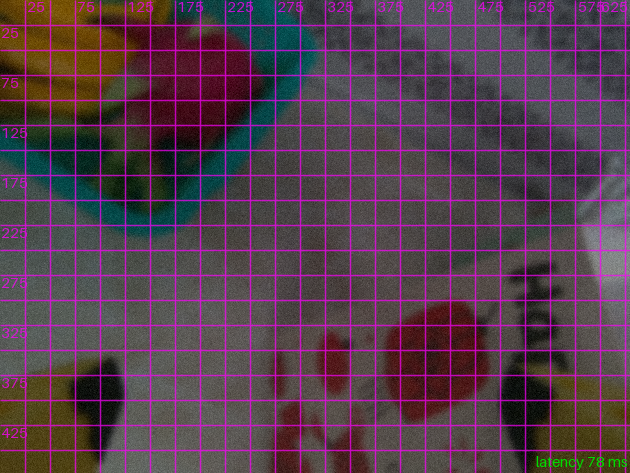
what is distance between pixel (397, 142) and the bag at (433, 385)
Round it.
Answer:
17 inches
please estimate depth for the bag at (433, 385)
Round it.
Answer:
7 inches
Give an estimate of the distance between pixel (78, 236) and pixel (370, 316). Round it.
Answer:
9 inches
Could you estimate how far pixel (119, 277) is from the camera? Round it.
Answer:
12 inches
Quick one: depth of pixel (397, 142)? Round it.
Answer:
21 inches
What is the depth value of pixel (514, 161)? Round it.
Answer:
24 inches
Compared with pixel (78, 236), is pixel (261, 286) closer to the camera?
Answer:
No
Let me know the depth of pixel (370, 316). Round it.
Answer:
8 inches
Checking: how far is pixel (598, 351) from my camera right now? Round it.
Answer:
5 inches
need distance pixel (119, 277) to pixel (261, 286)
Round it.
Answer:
5 inches
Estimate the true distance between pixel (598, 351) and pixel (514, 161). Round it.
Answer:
23 inches
